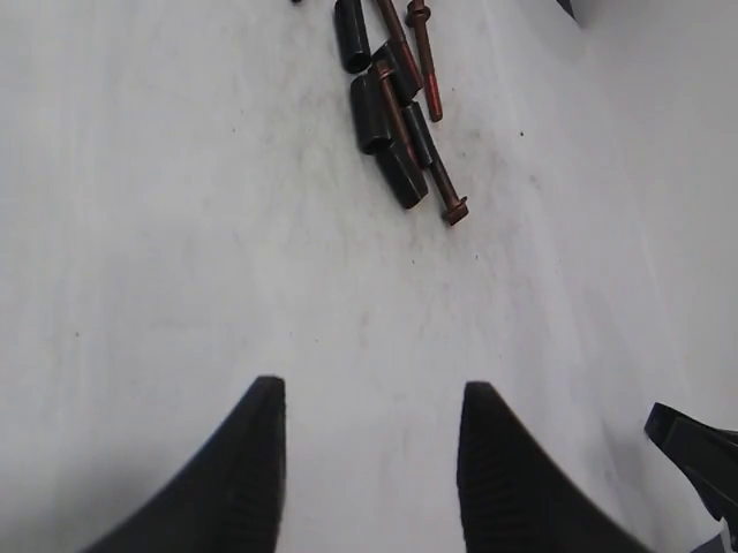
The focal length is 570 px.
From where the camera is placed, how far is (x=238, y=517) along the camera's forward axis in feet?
0.266

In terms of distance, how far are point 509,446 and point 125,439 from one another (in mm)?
108

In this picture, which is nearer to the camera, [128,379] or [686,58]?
[128,379]

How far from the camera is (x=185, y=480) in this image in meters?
0.083

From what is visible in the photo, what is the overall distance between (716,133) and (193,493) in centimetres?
66.2

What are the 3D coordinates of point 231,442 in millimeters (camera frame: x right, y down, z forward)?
(-22, 30, 91)

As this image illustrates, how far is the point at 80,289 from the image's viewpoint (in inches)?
6.25

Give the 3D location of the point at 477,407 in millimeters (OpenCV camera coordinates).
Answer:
(20, 29, 105)

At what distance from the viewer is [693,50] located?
627 millimetres

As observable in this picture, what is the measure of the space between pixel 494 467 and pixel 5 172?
0.148 meters

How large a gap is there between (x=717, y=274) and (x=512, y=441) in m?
0.576

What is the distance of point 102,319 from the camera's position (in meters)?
0.160

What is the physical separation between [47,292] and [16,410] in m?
0.031

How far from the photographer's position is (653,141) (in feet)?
2.090

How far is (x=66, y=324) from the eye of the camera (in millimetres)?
153

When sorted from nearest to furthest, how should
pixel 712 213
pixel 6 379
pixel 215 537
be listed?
pixel 215 537
pixel 6 379
pixel 712 213

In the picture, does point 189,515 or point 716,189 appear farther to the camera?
point 716,189

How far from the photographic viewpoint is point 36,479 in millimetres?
137

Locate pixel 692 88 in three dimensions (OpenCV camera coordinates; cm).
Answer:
(34.8, -17.7, 62.0)

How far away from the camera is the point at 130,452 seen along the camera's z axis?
0.504 feet

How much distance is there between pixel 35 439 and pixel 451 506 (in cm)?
17.0

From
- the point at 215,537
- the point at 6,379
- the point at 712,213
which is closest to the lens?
the point at 215,537

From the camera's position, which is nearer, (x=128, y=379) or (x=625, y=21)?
(x=128, y=379)
